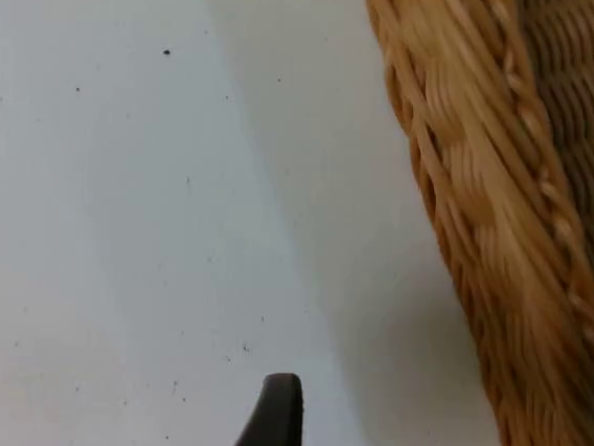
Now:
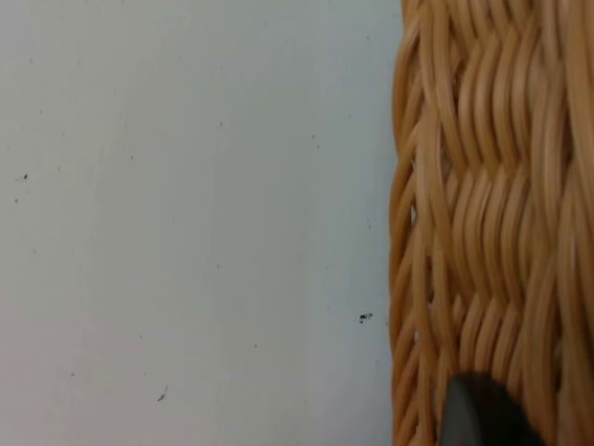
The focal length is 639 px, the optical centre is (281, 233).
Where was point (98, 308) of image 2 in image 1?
out of view
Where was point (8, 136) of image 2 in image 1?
out of view
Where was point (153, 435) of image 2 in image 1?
out of view
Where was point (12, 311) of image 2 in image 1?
out of view
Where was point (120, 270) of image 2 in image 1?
out of view
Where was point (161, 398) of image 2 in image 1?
out of view
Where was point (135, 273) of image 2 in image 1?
out of view
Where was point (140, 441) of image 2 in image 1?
out of view
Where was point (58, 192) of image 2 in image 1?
out of view
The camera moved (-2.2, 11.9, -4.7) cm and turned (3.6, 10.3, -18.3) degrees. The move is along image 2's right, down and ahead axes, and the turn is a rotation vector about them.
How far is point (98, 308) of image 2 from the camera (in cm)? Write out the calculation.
Same point in image 1: out of view, so can't triangulate
Depth by eye: about 20.9 cm
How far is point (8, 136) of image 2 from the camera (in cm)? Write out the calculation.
Same point in image 1: out of view, so can't triangulate
Depth by eye: about 19.1 cm
